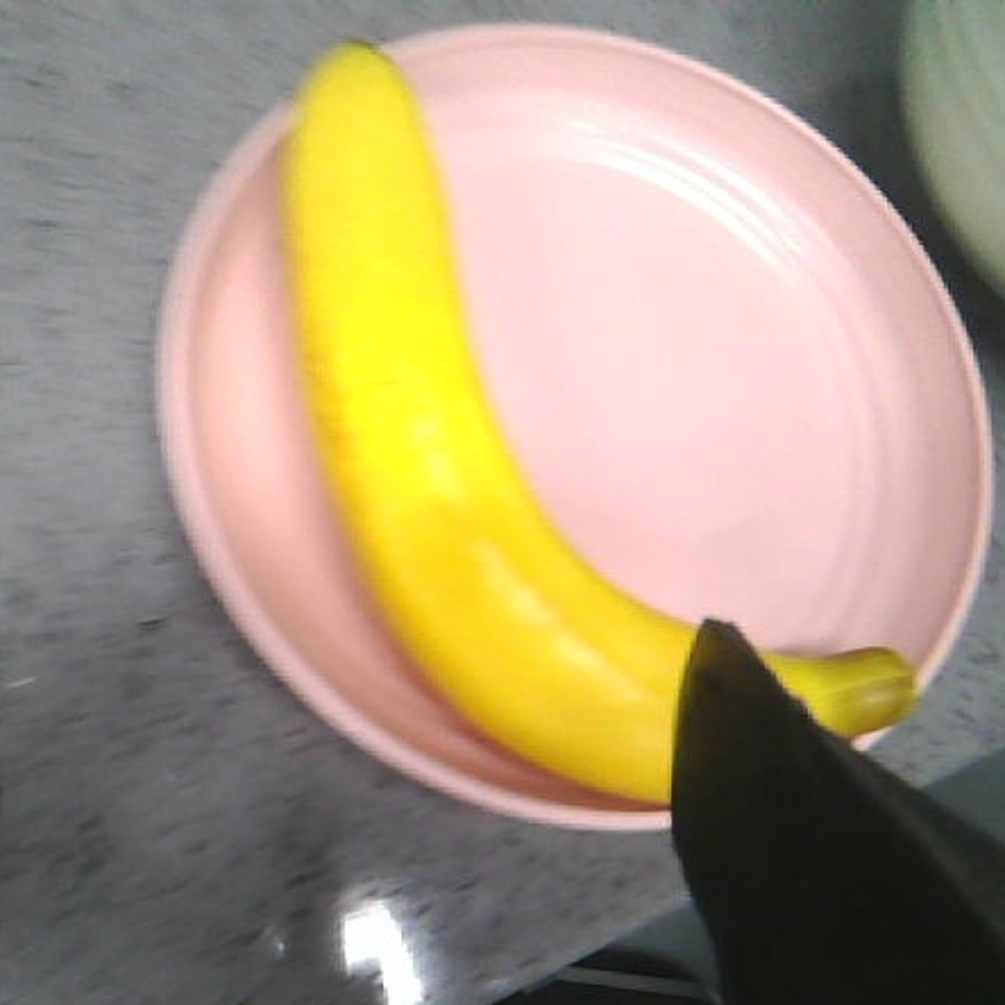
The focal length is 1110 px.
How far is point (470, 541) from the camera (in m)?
0.21
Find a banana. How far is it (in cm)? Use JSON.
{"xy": [423, 457], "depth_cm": 21.7}
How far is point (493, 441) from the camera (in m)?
0.22
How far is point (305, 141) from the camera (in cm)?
24.3
